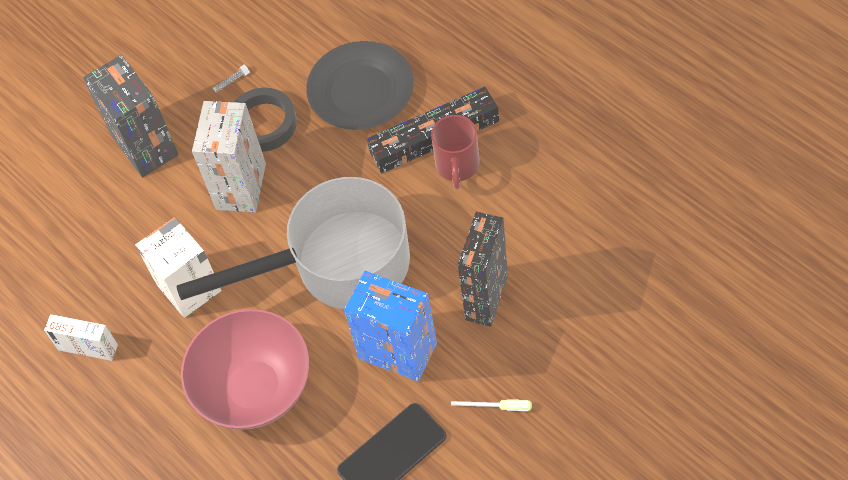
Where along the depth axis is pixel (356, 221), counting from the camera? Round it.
Roughly 7 ft.
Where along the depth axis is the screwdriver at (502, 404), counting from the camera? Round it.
Roughly 7 ft.
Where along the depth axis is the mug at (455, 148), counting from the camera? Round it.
Roughly 7 ft.
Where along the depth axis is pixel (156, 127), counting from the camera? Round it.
Roughly 7 ft.
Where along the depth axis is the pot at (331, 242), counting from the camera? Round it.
Roughly 7 ft.
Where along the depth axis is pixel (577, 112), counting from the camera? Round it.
Roughly 7 ft.
